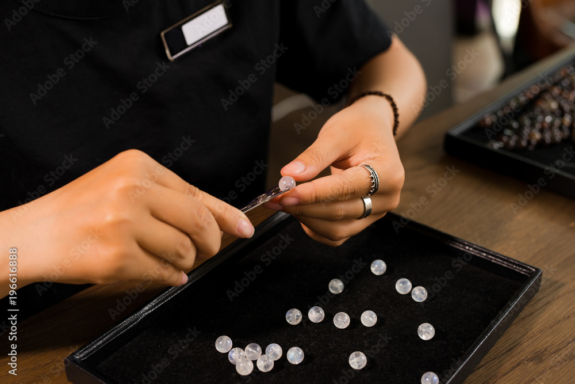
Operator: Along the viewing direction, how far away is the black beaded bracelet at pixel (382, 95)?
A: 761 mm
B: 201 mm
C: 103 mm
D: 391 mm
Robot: A: 761 mm
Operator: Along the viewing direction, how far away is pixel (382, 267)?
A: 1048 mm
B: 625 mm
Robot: B: 625 mm
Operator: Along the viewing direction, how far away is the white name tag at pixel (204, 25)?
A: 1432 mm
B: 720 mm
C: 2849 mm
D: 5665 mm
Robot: B: 720 mm
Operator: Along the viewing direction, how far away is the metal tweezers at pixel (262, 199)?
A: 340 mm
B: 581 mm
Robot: B: 581 mm
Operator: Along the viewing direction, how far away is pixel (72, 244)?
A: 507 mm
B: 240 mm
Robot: A: 507 mm
